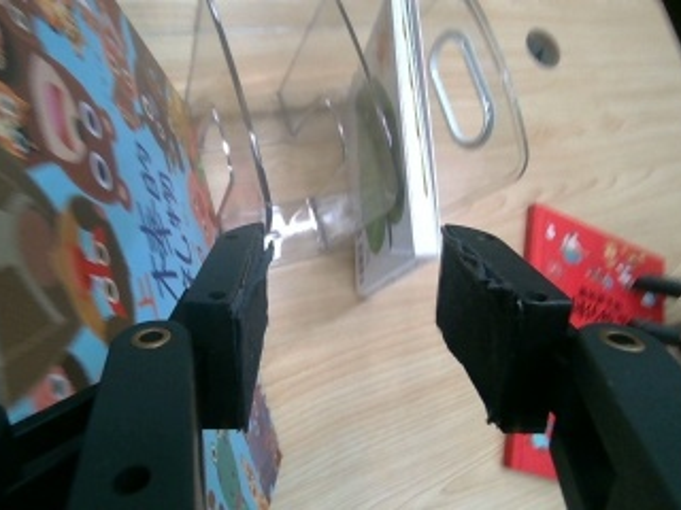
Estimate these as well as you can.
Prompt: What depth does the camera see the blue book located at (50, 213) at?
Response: Approx. 4.4 inches

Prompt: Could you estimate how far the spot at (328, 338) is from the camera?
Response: Approx. 14.2 inches

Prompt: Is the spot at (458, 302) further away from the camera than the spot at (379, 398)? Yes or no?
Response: No

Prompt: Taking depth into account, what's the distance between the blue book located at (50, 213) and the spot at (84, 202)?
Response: Approx. 0.8 inches

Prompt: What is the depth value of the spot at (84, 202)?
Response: Approx. 5.1 inches

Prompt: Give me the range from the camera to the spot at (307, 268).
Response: Approx. 14.4 inches

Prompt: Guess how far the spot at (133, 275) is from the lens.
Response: Approx. 6.0 inches

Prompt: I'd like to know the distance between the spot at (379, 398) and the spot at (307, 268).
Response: Approx. 4.6 inches

